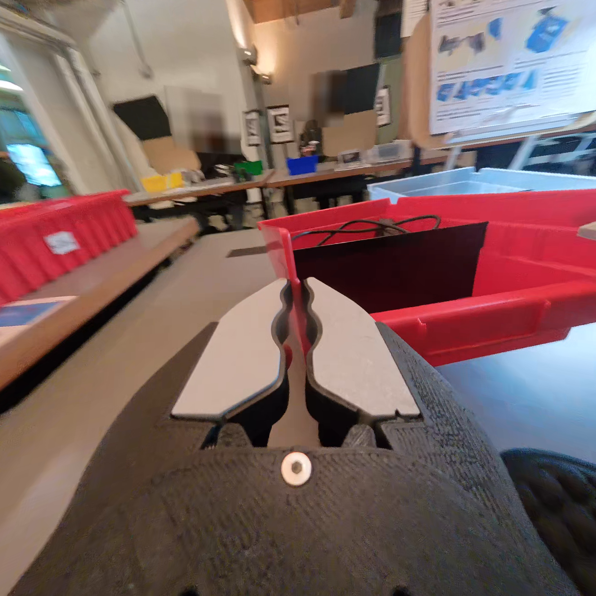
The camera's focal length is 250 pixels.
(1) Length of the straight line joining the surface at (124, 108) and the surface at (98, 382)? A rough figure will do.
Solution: about 1.9m
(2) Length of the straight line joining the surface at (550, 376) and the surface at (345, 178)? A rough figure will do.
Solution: about 1.7m
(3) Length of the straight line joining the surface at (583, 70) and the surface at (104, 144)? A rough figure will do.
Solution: about 5.5m
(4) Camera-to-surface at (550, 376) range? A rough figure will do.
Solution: about 0.2m
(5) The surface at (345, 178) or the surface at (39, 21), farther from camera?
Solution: the surface at (39, 21)
